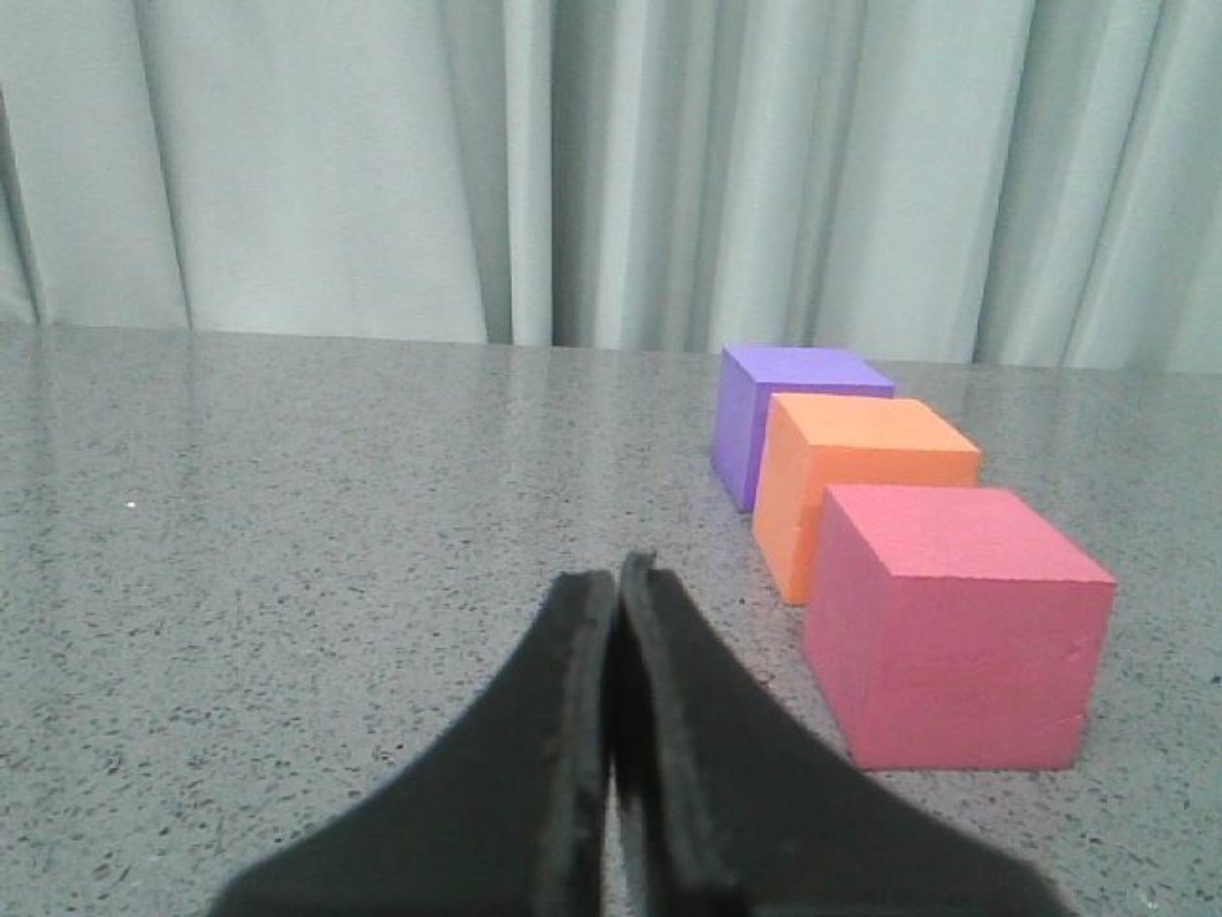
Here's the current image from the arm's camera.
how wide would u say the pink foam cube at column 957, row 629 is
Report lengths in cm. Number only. 8.4
